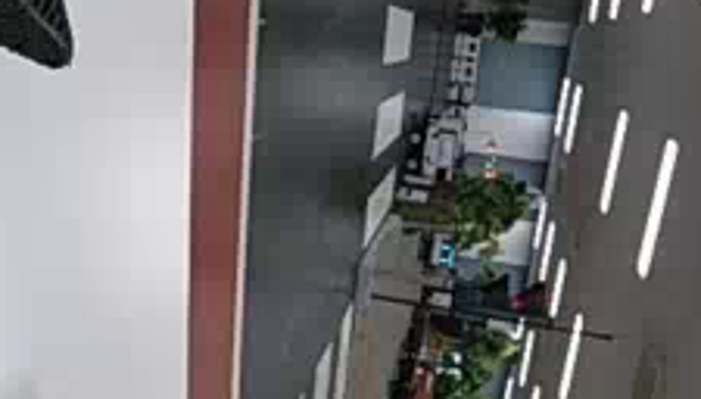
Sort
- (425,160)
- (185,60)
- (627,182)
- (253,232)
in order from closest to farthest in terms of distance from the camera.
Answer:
(185,60), (253,232), (627,182), (425,160)

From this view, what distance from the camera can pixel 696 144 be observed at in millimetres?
5459

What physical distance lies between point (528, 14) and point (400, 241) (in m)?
6.813

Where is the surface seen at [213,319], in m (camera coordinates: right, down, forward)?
(-0.643, 0.563, 3.127)

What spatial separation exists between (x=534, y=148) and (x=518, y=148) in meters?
0.310

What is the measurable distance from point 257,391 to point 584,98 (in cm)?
936.6

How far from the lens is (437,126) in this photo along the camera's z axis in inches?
396.76

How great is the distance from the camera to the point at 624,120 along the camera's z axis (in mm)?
8270

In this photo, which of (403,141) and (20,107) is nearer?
(20,107)

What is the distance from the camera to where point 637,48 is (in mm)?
8292

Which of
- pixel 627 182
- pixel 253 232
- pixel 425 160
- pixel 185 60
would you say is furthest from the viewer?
pixel 425 160

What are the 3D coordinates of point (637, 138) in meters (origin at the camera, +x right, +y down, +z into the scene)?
(3.149, -0.663, 7.495)

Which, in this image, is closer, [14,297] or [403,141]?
[14,297]

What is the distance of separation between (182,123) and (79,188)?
13.5 cm

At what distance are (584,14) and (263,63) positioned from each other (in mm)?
10982

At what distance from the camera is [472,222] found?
357.24 inches

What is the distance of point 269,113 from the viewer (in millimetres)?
3471

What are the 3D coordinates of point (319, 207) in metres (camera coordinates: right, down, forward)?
(-0.226, 0.060, 4.841)

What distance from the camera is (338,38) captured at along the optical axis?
4.619 metres

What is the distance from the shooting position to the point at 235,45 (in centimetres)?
287.0

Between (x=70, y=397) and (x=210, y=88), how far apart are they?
2.401m

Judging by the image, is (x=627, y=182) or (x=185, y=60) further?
(x=627, y=182)

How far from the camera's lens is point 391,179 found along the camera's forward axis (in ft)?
26.951
